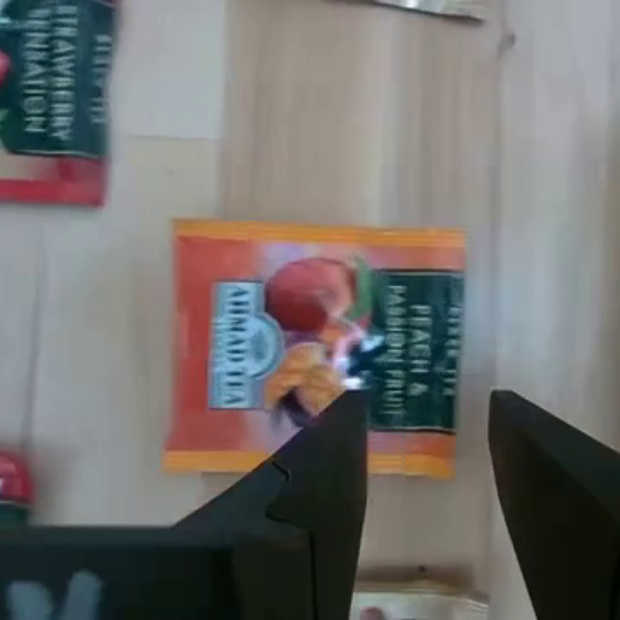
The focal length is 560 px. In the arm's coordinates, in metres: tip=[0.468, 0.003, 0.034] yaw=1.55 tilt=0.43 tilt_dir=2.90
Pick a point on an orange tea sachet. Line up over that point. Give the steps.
Orange tea sachet: pixel (317, 312)
Where the gripper would land: (400, 392)
Gap right in the picture: about -0.022 m
Gap up in the picture: about 0.021 m
Picture right, in the arm's axes = (cos(yaw), sin(yaw)) = (cos(1.55), sin(1.55)) = (0.021, 1.000)
Picture up, in the arm's axes = (-sin(yaw), cos(yaw)) = (-1.000, 0.021)
Move = gap right * picture right + gap up * picture up = -0.022 * (0.021, 1.000) + 0.021 * (-1.000, 0.021) = (-0.021, -0.022) m
Goal = tip + move = (0.468, 0.003) + (-0.021, -0.022) = (0.447, -0.019) m
Distance to move = sqrt((-0.021)^2 + (-0.022)^2) = 0.030 m
Already lined up (within 0.02 m)? 0.030 >= 0.02, so no
